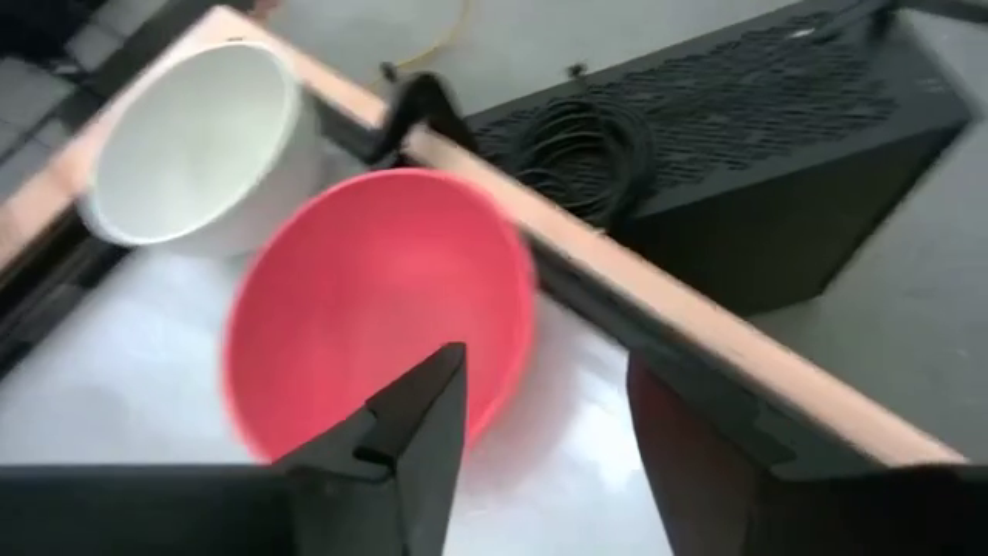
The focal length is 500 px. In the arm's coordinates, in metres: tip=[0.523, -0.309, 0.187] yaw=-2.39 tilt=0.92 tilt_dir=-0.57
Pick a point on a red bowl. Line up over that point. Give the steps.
Red bowl: pixel (392, 275)
Spot straight below the gripper: (620, 476)
Gap right in the image ≈ -0.109 m
Gap up in the image ≈ 0.103 m
Image right, in the arm's axes = (cos(yaw), sin(yaw)) = (cos(-2.39), sin(-2.39)) = (-0.731, -0.683)
Image up, in the arm's axes = (-sin(yaw), cos(yaw)) = (0.683, -0.731)
Move = gap right × image right + gap up × image up = -0.109 × (-0.731, -0.683) + 0.103 × (0.683, -0.731) = (0.150, -0.001) m
Goal = tip + move = (0.523, -0.309) + (0.150, -0.001) = (0.673, -0.310) m
Length of the move = √(0.150² + (-0.001)²) = 0.150 m
Lined up before the move (within 0.02 m)? 0.150 ≥ 0.02, so no
